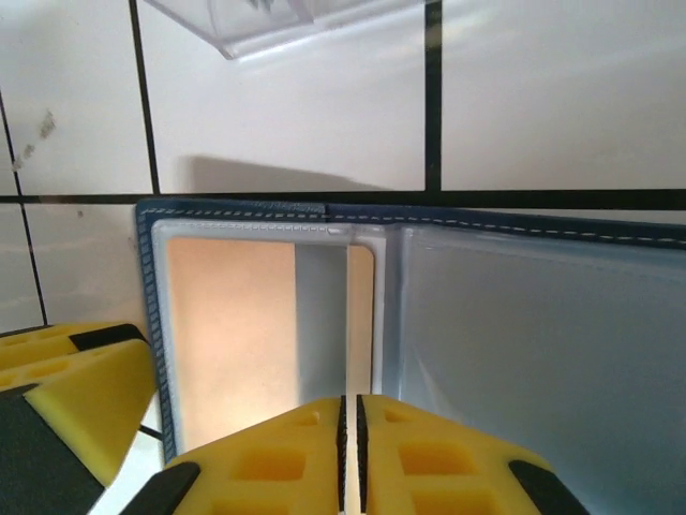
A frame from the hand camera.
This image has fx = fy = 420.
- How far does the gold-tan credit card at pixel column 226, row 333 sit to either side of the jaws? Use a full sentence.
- The horizontal offset in the image from the tool tip to the gold-tan credit card at pixel column 226, row 333 is 1.3 inches left.
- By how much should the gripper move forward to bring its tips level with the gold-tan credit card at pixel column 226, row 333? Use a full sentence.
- Only counting the approach direction, the gold-tan credit card at pixel column 226, row 333 is forward of the fingertip plane by 0.9 inches.
